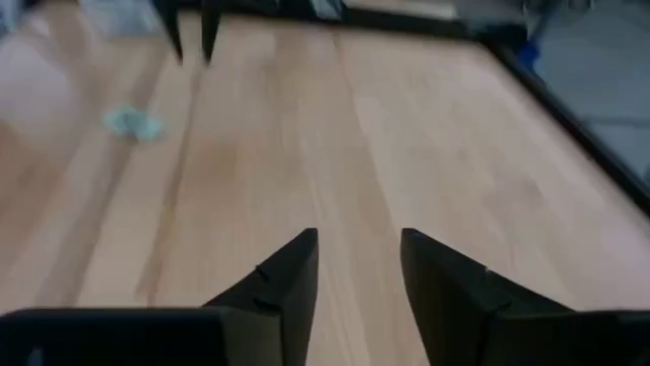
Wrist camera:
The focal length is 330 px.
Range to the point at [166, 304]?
Roughly 0.220 metres.
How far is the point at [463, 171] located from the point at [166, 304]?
Straight line: 0.314 metres.
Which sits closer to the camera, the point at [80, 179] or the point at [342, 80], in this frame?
Going with the point at [80, 179].
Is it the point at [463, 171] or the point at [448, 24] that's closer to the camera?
The nearer one is the point at [463, 171].
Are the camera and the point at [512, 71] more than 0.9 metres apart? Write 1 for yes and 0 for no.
0
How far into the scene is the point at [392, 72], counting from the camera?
About 0.497 metres.
